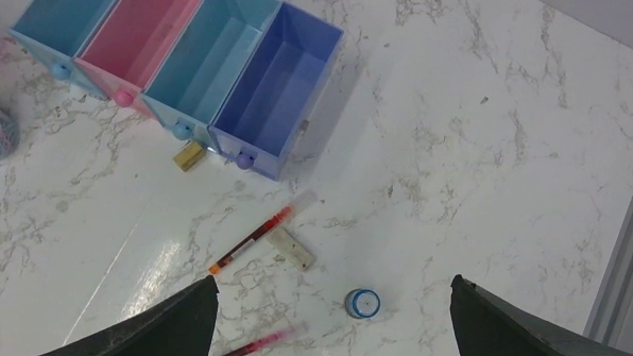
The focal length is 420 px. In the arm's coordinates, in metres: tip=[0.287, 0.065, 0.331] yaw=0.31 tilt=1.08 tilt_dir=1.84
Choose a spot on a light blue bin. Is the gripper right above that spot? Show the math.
Light blue bin: at (187, 92)
Spot straight below the gripper: (309, 313)
Error right in the picture ≈ -0.147 m
Error up in the picture ≈ 0.254 m
Picture right, in the arm's axes = (cos(yaw), sin(yaw)) = (cos(0.31), sin(0.31)) = (0.952, 0.305)
Picture up, in the arm's axes = (-sin(yaw), cos(yaw)) = (-0.305, 0.952)
Move = error right · picture right + error up · picture up = -0.147 · (0.952, 0.305) + 0.254 · (-0.305, 0.952) = (-0.217, 0.197) m
Target = tip + move = (0.287, 0.065) + (-0.217, 0.197) = (0.070, 0.262) m
Distance to move = √((-0.217)² + 0.197²) = 0.293 m
Lined up (within 0.02 m)? 0.293 ≥ 0.02, so no
